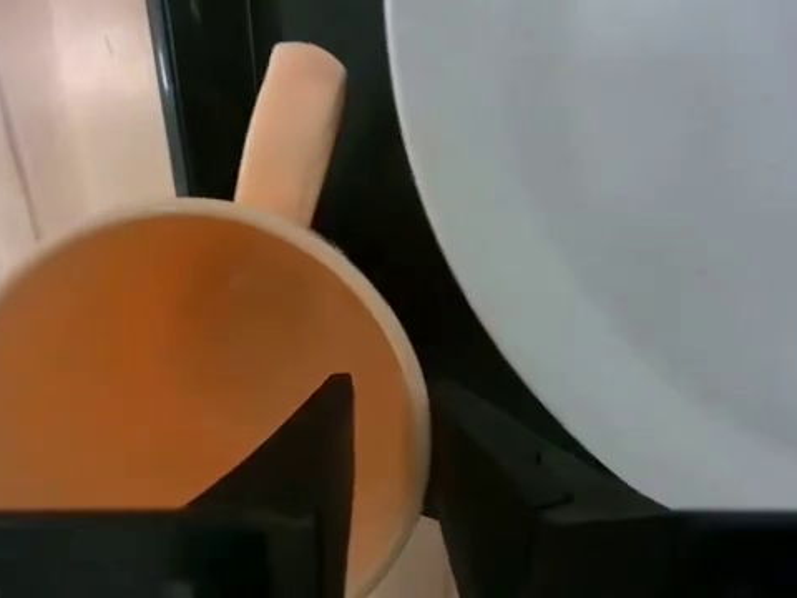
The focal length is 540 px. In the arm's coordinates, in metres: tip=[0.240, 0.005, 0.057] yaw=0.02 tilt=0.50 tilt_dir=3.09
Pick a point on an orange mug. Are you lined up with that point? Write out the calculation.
Orange mug: at (178, 391)
Going straight down, the gripper lands at: (480, 304)
Offset right in the picture ≈ -0.060 m
Offset up in the picture ≈ -0.013 m
Picture right, in the arm's axes = (cos(yaw), sin(yaw)) = (cos(0.02), sin(0.02)) = (1.000, 0.020)
Picture up, in the arm's axes = (-sin(yaw), cos(yaw)) = (-0.020, 1.000)
Move = offset right * picture right + offset up * picture up = -0.060 * (1.000, 0.020) + (-0.013) * (-0.020, 1.000) = (-0.060, -0.014) m
New position = tip + move = (0.240, 0.005) + (-0.060, -0.014) = (0.180, -0.009) m
Length of the move = sqrt((-0.060)^2 + (-0.014)^2) = 0.062 m
Lined up (within 0.02 m)? 0.062 >= 0.02, so no
